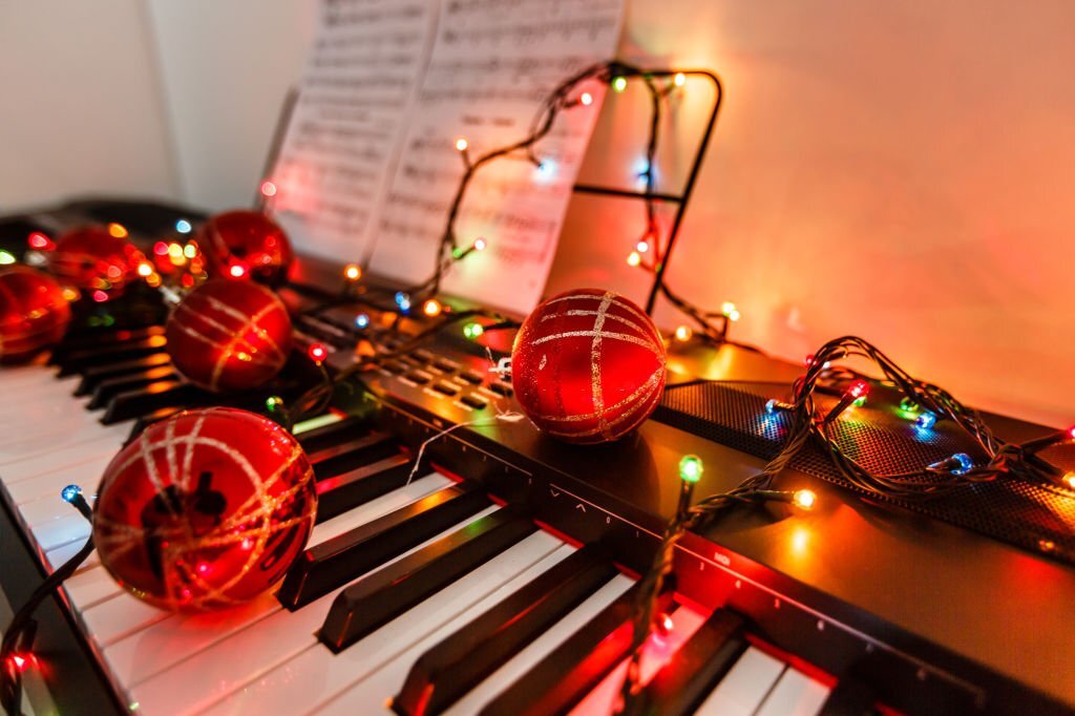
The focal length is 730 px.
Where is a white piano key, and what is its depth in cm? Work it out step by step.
Position in the image: (237, 658)
Endpoints: (144, 710), (492, 509)
Apparent span = sqrt((492 - 144)**2 + (710 - 509)**2) = 402 px
True span ~ 11.1 cm
Distance = focal length * true span / apparent span = 730 * 11.1 / 402 = 20.2 cm
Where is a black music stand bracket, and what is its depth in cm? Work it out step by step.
Position in the image: (688, 182)
Endpoints: (647, 313), (690, 70)
Apparent span = sqrt((690 - 647)**2 + (313 - 70)**2) = 247 px
True span ~ 12.0 cm
Distance = focal length * true span / apparent span = 730 * 12.0 / 247 = 35.5 cm
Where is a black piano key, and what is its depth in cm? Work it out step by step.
Position in the image: (500, 633)
Endpoints: (395, 711), (606, 555)
Apparent span = sqrt((606 - 395)**2 + (711 - 555)**2) = 262 px
True span ~ 7.3 cm
Distance = focal length * true span / apparent span = 730 * 7.3 / 262 = 20.3 cm
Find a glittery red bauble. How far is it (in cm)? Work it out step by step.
Position in the image: (206, 508)
Endpoints: (102, 555), (309, 461)
Apparent span = sqrt((309 - 102)**2 + (555 - 461)**2) = 227 px
True span ~ 6.4 cm
Distance = focal length * true span / apparent span = 730 * 6.4 / 227 = 20.6 cm
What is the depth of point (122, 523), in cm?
20.2
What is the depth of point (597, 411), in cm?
24.2
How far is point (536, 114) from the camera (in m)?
0.40
